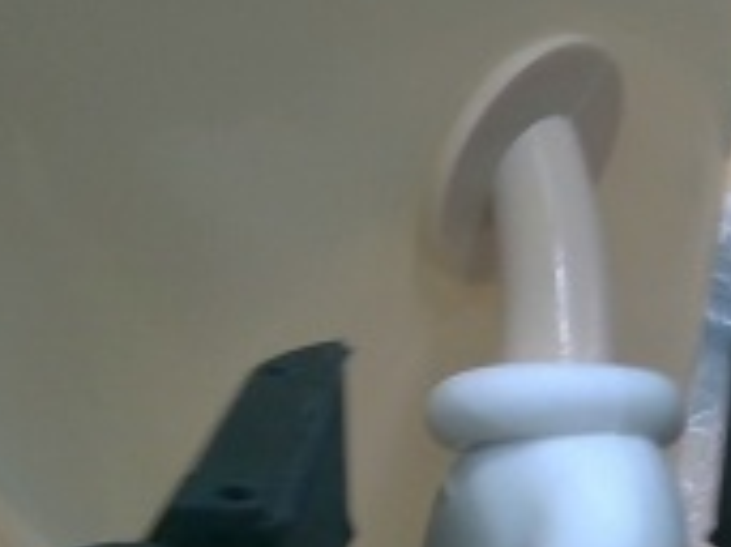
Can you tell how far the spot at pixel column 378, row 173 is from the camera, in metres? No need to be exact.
It's roughly 0.14 metres from the lens.
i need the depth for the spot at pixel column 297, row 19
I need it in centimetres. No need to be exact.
The depth is 13 centimetres.
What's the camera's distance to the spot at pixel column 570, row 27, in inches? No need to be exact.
It's roughly 6 inches from the lens.
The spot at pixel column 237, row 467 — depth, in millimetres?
I'd estimate 77 millimetres.
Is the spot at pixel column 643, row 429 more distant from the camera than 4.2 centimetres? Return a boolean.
True
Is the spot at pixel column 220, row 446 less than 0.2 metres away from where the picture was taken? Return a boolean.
True
